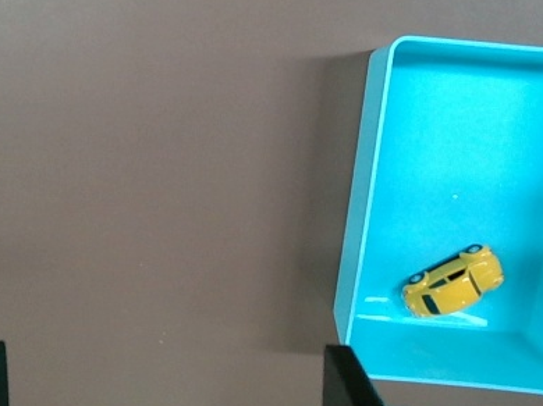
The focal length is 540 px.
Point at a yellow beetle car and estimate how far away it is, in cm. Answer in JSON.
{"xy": [455, 282], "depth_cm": 55.9}
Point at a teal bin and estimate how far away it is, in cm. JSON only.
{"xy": [511, 148], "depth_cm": 56.4}
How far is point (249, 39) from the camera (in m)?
0.549
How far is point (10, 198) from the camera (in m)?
0.592
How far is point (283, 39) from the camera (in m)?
0.548
